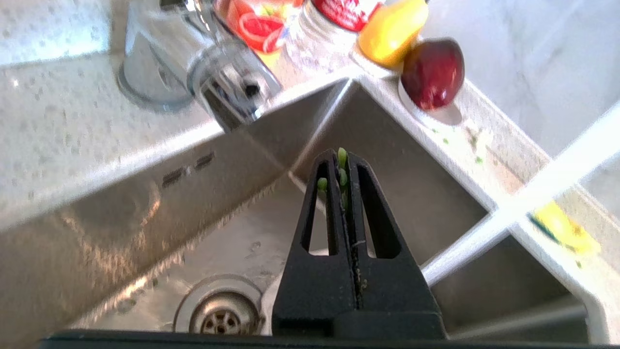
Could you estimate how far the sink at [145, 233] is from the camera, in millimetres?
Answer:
301 millimetres
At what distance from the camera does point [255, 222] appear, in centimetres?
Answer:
49.4 centimetres
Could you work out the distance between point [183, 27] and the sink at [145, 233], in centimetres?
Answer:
20.5 centimetres
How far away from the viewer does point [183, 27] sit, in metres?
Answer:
0.181 metres
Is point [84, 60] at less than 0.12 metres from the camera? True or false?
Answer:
false
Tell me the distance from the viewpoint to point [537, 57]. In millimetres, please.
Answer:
418 millimetres
